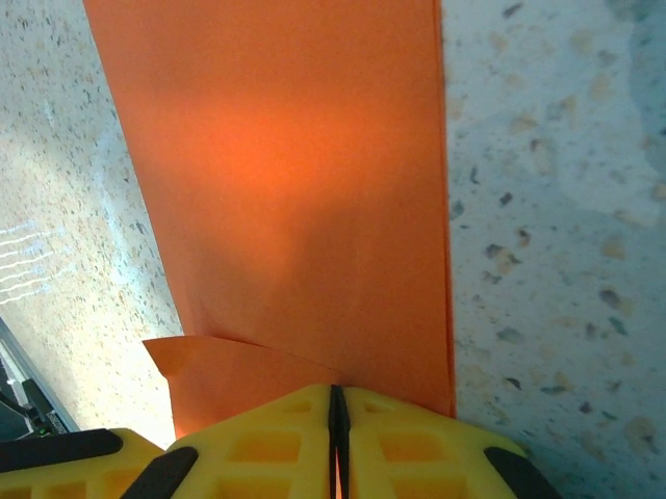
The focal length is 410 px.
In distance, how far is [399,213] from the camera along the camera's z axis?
0.223 ft

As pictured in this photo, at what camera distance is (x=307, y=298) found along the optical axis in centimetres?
9.1

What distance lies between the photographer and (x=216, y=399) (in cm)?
13.3

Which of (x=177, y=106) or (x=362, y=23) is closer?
(x=362, y=23)

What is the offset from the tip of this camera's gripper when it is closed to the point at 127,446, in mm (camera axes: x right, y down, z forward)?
(-52, 13, 6)

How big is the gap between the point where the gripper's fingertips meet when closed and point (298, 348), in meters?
0.02

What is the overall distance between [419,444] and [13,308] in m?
0.47

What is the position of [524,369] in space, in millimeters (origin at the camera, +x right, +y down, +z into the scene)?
(29, 18, 62)

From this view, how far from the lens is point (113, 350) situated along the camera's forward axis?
208 millimetres

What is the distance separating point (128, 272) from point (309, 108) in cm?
11.9

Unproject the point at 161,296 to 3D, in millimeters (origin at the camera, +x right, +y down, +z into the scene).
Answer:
(-61, 15, 144)

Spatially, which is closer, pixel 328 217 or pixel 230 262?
pixel 328 217

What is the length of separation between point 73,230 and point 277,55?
0.16 meters

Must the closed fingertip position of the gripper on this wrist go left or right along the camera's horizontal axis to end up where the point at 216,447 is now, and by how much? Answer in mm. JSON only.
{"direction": "left", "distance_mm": 20}

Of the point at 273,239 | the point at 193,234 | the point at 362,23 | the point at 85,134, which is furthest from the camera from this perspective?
the point at 85,134

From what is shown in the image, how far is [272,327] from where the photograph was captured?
104 mm

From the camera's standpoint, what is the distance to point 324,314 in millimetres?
89

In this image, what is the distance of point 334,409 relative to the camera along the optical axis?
0.08 m

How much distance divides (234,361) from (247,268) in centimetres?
3.4

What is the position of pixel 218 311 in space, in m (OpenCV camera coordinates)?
(-0.034, 0.017, 0.120)

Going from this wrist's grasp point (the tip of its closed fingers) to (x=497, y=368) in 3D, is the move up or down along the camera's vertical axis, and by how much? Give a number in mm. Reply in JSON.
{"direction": "up", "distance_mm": 16}

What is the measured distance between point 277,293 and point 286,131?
0.127ft

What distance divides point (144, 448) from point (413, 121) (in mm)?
98

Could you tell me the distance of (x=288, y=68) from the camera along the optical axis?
0.242 feet

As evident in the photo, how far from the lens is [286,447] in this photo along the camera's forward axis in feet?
0.23

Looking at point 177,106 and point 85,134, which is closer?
point 177,106

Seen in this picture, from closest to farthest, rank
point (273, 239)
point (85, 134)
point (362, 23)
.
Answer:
point (362, 23), point (273, 239), point (85, 134)
